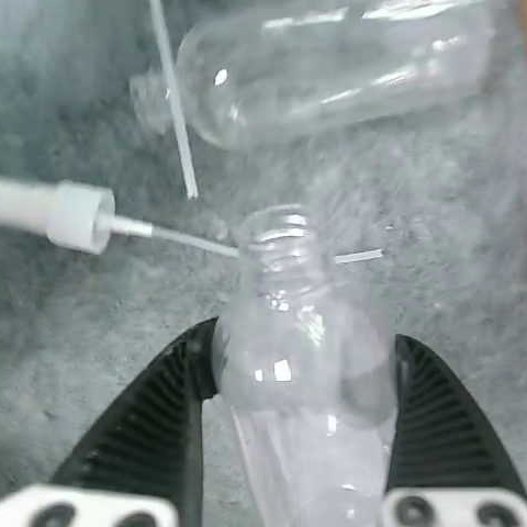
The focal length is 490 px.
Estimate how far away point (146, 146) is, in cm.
19.0
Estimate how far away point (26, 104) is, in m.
0.185
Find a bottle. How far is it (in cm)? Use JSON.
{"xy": [265, 76], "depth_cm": 18.6}
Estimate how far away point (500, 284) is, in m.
0.215
